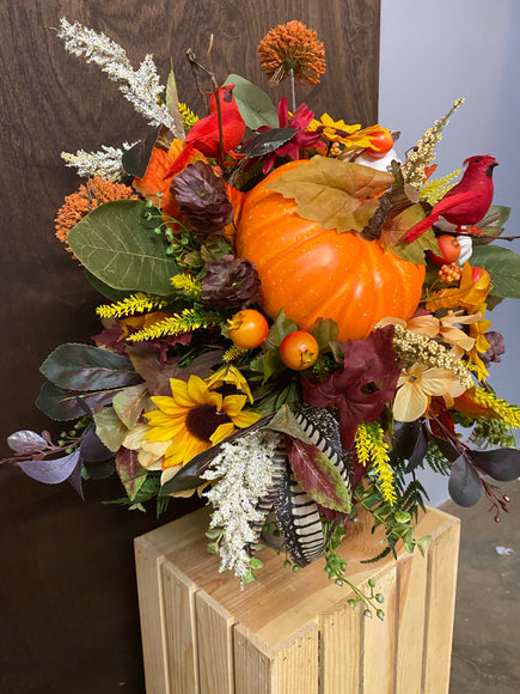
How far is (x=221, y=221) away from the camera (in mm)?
594

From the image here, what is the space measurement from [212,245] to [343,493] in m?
0.31

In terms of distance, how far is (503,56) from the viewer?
5.61ft

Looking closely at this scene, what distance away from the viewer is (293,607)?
0.74 m

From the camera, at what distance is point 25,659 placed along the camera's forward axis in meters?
0.94

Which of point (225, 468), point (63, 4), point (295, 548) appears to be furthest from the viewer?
point (63, 4)

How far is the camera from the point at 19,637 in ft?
3.02

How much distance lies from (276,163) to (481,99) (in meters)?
1.27

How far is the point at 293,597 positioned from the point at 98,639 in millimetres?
484

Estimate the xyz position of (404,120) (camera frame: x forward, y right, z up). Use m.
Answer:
(1.41, 0.37, 0.57)

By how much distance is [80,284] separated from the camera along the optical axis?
2.92ft

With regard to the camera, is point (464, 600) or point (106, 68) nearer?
point (106, 68)

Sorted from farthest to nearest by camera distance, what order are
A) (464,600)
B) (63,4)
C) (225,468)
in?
(464,600) > (63,4) > (225,468)

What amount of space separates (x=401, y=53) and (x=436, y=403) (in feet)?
3.36

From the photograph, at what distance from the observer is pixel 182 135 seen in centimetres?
67

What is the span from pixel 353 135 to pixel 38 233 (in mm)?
479

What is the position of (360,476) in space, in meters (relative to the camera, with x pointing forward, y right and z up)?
(0.65, 0.12, -0.15)

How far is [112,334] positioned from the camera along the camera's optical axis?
0.72m

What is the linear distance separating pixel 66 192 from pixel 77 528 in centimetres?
56

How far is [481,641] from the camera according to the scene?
150 centimetres

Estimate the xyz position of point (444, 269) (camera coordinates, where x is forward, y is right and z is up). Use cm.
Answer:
(66, 22, 9)

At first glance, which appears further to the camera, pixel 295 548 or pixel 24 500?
pixel 24 500

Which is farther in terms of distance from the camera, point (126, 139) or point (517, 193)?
point (517, 193)
